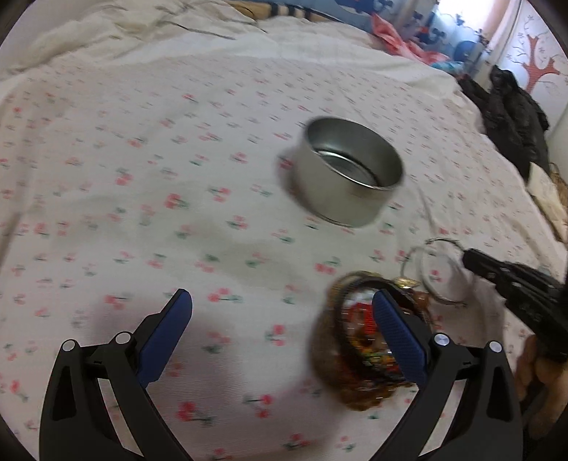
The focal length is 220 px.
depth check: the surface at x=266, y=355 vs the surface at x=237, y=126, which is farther the surface at x=237, y=126
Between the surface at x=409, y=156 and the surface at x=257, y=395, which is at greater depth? the surface at x=409, y=156
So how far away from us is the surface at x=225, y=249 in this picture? 15.4 cm
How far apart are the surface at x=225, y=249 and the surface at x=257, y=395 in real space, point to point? 9.8 cm
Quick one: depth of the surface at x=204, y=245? 15.3 cm
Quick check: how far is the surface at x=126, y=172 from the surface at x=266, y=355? 18.9 cm
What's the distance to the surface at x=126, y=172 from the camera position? 16.3 cm
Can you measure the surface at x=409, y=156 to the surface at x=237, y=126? 23.1 cm
